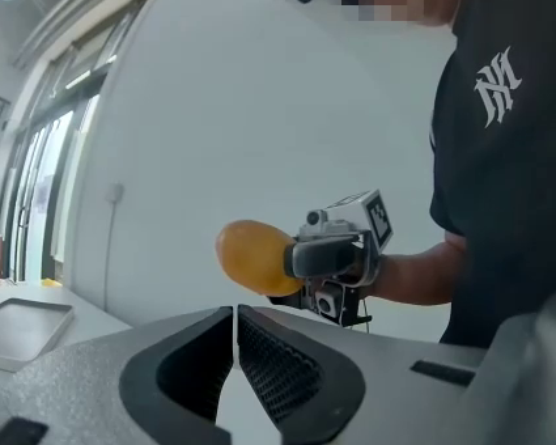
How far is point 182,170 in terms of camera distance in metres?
0.698

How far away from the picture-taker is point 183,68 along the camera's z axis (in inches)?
30.23

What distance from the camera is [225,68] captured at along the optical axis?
73.6cm

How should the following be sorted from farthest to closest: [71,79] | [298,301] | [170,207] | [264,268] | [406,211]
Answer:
[71,79] > [170,207] > [406,211] > [298,301] > [264,268]

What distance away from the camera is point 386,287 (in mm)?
272

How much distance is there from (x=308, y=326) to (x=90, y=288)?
1127 mm

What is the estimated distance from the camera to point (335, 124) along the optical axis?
657 mm

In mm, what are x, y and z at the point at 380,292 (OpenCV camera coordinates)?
(148, 99, 277)

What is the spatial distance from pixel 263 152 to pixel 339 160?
257 mm

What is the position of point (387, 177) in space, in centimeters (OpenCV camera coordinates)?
(36.0, -13.9, 62.4)

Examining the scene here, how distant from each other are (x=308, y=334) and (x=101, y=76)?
2.754 m

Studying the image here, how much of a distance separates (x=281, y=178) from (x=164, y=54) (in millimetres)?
1088

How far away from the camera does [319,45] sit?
0.701m

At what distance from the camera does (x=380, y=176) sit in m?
0.627

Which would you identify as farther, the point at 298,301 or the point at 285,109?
the point at 285,109

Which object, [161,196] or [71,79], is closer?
[161,196]

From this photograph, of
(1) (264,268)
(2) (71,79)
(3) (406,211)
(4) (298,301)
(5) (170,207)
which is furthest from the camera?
(2) (71,79)

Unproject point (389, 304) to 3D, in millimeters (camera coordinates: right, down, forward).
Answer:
(346, 247, 578)

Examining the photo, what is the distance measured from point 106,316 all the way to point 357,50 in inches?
58.71

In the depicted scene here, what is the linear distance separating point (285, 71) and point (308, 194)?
0.534 metres

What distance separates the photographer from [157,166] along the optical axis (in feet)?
2.338

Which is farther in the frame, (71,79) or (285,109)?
(71,79)

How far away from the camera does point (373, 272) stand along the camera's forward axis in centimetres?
21.8
